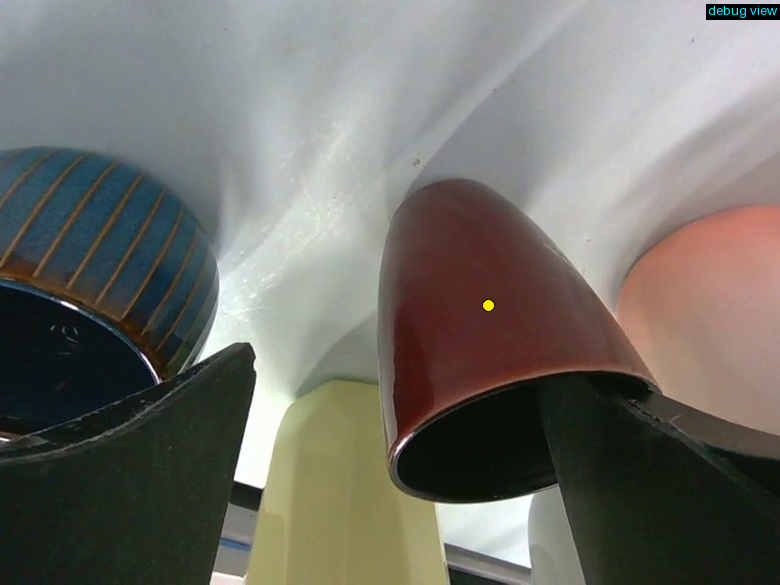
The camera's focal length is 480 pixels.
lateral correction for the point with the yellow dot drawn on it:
right
